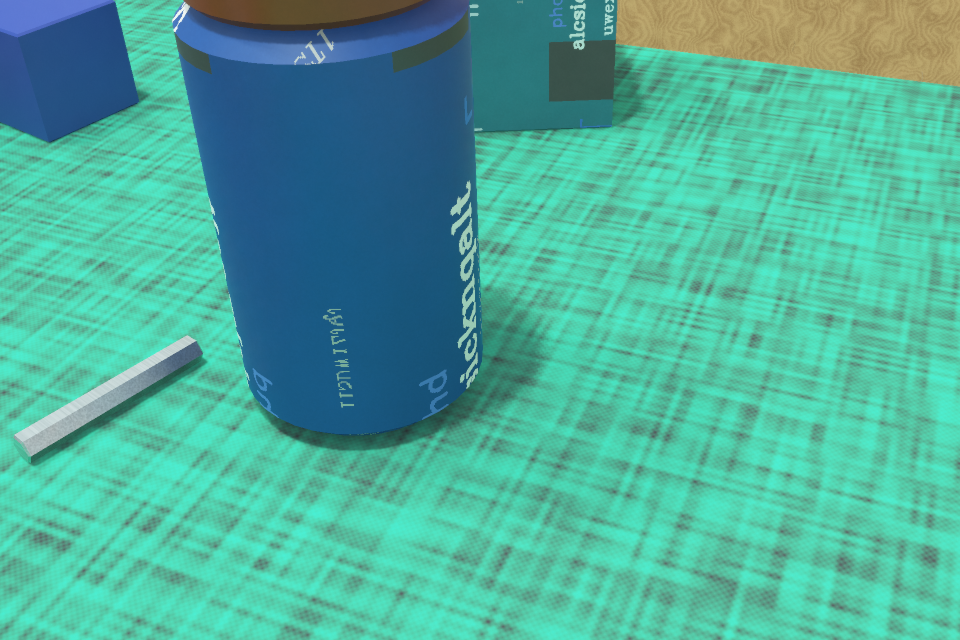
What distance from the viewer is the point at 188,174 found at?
386 millimetres

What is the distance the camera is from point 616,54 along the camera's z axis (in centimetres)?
46.3

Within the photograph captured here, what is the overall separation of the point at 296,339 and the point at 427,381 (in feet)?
0.112

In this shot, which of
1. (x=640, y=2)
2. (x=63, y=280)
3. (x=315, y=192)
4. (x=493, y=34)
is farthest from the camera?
(x=640, y=2)

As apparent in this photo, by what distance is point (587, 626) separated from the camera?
0.220 m

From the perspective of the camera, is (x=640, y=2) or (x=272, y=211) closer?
(x=272, y=211)

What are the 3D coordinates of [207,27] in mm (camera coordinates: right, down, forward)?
(-55, -59, 212)

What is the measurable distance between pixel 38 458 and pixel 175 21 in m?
0.117

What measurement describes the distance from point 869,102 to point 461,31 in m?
0.251

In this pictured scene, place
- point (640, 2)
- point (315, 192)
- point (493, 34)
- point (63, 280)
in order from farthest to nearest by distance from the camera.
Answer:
1. point (640, 2)
2. point (493, 34)
3. point (63, 280)
4. point (315, 192)

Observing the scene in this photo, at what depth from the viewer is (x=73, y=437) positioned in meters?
0.272

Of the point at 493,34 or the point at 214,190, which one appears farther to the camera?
the point at 493,34

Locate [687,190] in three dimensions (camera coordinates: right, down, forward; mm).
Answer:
(72, -45, 365)

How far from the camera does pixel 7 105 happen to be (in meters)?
0.415

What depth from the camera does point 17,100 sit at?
40.8 cm

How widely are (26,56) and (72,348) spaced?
145 millimetres

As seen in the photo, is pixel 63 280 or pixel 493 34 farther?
pixel 493 34

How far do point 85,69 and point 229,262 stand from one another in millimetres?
208

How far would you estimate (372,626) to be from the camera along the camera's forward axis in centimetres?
22.2

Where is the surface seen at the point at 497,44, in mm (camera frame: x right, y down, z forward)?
(6, -100, 385)

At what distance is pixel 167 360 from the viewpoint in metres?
0.287

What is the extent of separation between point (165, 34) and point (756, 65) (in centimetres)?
27.2

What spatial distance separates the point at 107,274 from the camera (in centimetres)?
33.4
